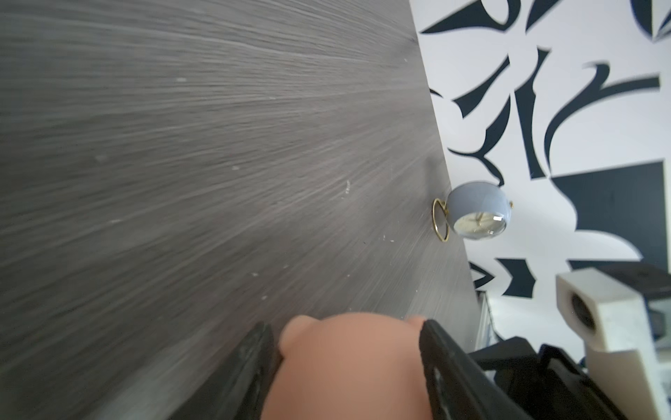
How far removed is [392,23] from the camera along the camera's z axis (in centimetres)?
35.5

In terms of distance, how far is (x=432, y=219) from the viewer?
379 millimetres

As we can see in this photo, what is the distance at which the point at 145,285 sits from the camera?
0.097m

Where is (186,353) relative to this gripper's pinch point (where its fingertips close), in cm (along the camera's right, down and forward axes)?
(-7.0, 1.3, 0.9)

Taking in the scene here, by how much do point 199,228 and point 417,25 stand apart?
55.7 centimetres

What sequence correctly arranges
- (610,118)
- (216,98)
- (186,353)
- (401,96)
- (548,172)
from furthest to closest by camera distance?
1. (548,172)
2. (610,118)
3. (401,96)
4. (216,98)
5. (186,353)

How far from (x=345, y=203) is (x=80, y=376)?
0.167 metres

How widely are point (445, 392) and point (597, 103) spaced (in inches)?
21.20

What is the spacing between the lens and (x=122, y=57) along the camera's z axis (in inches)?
3.95

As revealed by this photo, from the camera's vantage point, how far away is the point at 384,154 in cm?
27.7

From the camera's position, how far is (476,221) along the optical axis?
35.5 centimetres

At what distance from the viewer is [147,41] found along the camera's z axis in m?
0.108

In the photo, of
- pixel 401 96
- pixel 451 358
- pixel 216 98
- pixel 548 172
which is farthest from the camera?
pixel 548 172

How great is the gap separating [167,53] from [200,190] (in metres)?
0.064

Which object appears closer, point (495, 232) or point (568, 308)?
point (568, 308)

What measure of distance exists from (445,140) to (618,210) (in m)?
0.316

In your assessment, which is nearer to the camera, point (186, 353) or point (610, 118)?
point (186, 353)

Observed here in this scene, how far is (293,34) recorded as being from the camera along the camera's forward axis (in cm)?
18.4

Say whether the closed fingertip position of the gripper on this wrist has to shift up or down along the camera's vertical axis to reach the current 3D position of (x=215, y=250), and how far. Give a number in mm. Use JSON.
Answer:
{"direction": "up", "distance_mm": 28}

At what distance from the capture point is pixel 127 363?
9.0 cm

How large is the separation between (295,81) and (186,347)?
0.168 meters

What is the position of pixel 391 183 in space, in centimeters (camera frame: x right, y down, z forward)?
(6.0, -2.0, 28.2)

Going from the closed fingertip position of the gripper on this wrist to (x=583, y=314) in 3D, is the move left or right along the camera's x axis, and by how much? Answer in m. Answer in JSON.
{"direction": "right", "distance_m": 0.135}

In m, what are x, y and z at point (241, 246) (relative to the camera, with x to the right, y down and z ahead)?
(-0.056, 0.023, 0.130)

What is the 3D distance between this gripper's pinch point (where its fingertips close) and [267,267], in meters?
0.065

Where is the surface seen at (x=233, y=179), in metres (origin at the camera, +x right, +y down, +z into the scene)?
(-0.060, -0.012, 0.131)

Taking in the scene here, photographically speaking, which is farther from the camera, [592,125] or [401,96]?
[592,125]
